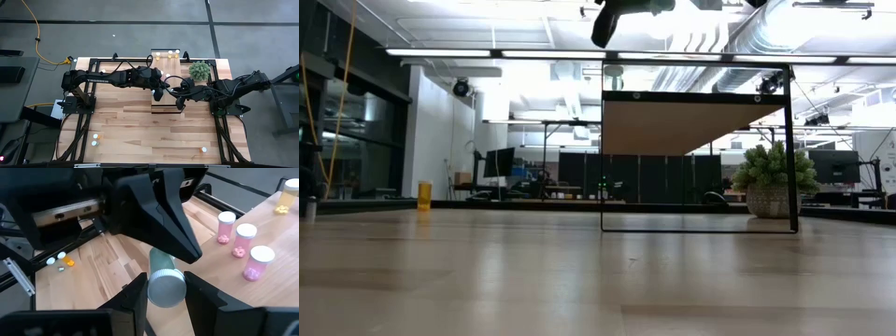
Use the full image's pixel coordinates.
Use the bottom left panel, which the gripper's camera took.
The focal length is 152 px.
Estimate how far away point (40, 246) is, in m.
0.10
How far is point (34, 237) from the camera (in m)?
0.10
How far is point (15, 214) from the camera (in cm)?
8.6
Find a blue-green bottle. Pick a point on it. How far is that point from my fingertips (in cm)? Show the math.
Where the fingertips would meet: at (167, 277), depth ≈ 10.9 cm
Blue-green bottle: at (164, 280), depth ≈ 9.3 cm
Ahead = object depth - fingertip depth = 9.3 - 10.9 = -1.6 cm
Right of the fingertips ≈ -0.3 cm
Down from the fingertips ≈ -0.1 cm
Total distance = sqrt(ahead^2 + right^2 + down^2) = sqrt((-1.6)^2 + (-0.3)^2 + (-0.1)^2) = 1.6 cm
